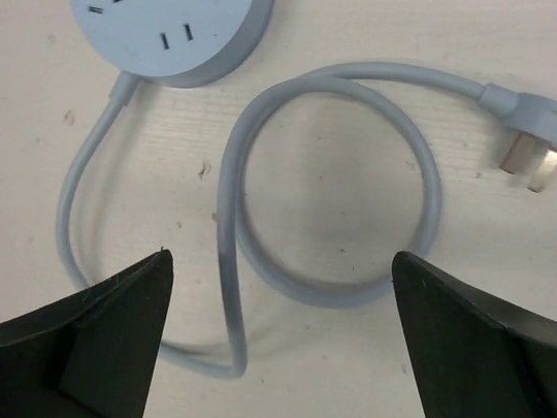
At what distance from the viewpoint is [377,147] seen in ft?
0.660

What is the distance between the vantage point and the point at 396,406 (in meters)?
0.217

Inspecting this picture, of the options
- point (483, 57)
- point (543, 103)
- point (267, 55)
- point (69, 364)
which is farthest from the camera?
point (267, 55)

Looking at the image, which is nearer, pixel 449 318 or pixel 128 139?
pixel 449 318

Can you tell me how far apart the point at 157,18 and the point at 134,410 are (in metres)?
0.164

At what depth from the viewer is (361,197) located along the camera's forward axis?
0.676 ft

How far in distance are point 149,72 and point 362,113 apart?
4.10 inches

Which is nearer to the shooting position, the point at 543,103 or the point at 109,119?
the point at 543,103

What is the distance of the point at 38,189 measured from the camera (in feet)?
0.807

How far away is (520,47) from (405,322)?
0.456 feet

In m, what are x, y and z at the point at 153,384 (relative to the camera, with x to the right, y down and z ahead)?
(-0.077, 0.108, 0.248)

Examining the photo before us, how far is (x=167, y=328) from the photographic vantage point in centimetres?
24.0

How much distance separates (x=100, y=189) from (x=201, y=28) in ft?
0.365

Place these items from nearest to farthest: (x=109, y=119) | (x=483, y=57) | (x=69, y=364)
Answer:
(x=69, y=364)
(x=483, y=57)
(x=109, y=119)

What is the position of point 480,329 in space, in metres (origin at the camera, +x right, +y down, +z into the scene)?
(0.042, 0.025, 0.082)

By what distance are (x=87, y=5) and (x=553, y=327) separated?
22.3 cm

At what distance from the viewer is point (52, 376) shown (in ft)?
0.242

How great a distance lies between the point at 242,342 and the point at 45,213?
0.468 ft

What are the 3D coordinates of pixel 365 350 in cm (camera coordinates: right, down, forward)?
(4.7, 7.6, 21.7)

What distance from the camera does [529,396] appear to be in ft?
0.214

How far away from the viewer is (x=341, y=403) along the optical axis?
0.734 ft

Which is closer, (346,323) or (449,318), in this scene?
(449,318)

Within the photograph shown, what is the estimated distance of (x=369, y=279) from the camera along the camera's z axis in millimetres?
211
